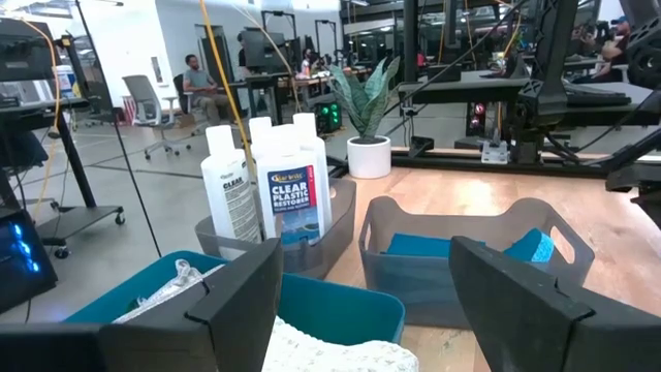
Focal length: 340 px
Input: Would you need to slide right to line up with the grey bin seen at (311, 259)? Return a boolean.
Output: False
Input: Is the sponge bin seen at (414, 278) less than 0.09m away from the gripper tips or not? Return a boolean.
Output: False
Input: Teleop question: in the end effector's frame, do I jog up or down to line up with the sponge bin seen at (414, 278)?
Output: Down.
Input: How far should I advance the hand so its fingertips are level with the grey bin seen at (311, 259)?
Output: 0.227m.
